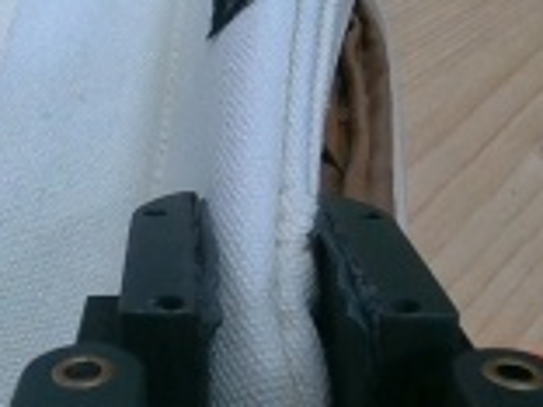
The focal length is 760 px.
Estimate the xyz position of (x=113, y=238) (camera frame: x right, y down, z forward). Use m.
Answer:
(-0.036, 0.008, 0.168)

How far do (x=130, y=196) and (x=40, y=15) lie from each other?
0.204ft

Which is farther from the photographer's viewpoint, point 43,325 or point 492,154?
point 492,154

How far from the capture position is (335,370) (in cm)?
9.5

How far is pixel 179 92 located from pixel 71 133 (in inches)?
1.19

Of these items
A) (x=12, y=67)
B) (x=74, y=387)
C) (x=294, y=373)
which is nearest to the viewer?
(x=74, y=387)

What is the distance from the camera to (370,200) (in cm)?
20.2

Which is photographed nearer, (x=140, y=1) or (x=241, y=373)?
(x=241, y=373)

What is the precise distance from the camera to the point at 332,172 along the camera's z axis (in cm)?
20.0

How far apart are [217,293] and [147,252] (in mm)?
13

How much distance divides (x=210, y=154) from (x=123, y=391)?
61 mm

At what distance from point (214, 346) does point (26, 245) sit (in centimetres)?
8.2

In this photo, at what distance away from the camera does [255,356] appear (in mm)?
96

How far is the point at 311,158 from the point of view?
0.401 feet

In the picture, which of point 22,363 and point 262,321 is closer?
point 262,321

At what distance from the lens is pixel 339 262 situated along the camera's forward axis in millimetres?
97

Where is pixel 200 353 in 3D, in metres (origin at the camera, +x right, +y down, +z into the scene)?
(-0.008, 0.017, 0.082)

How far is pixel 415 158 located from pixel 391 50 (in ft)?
0.138

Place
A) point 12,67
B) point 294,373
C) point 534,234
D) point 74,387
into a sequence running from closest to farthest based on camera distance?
1. point 74,387
2. point 294,373
3. point 12,67
4. point 534,234

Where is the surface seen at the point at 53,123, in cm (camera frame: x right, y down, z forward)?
(-5.3, -1.9, 18.3)

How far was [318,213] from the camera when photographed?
0.367ft

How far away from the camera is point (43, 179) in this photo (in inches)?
6.84

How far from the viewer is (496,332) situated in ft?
0.640
